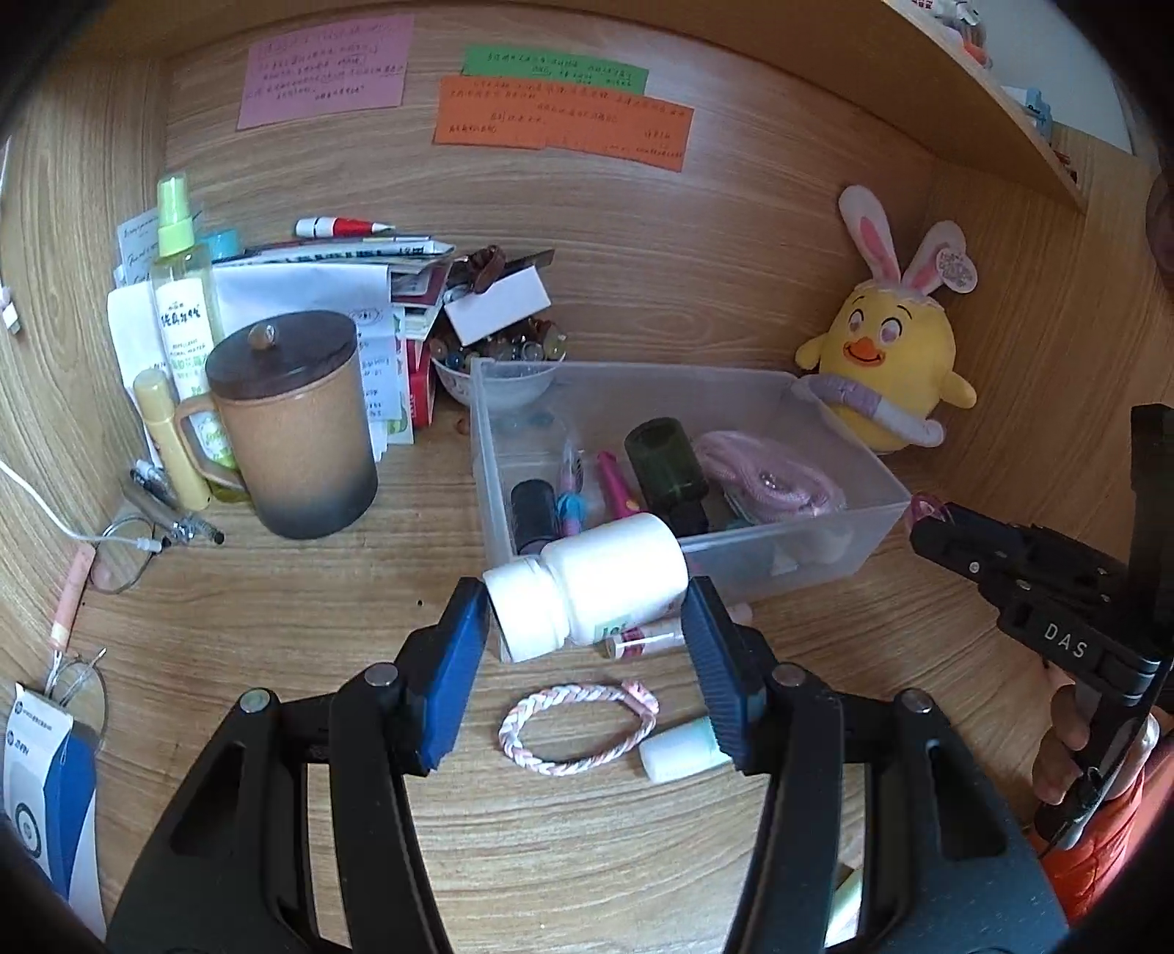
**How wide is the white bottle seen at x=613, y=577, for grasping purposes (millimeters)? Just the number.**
27

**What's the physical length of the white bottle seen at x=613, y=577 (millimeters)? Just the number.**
47

